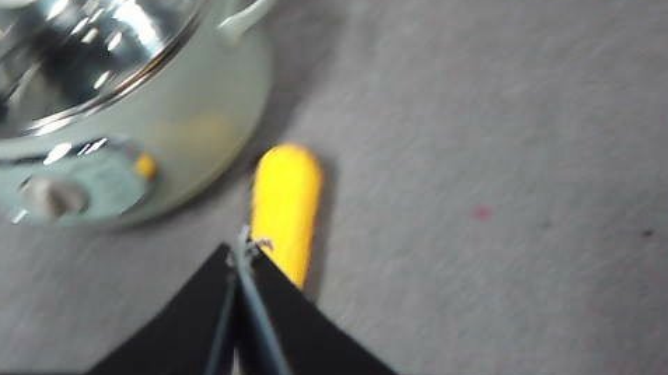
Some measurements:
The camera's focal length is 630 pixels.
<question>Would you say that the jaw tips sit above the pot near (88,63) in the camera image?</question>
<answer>No.</answer>
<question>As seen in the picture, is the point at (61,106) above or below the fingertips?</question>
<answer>The point at (61,106) appears above the fingertips in the picture.</answer>
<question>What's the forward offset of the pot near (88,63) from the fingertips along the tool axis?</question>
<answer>Counting only the direction the gripper points, the pot is ahead of the jaw tips by 0.414 m.</answer>
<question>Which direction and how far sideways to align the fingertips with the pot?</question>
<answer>The off-center distance of the pot from the gripper centerline is 0.133 m left.</answer>
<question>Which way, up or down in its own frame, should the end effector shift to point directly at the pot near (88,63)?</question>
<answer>To aim directly at the pot near (88,63), the end effector must shift, in its own frame, down.</answer>
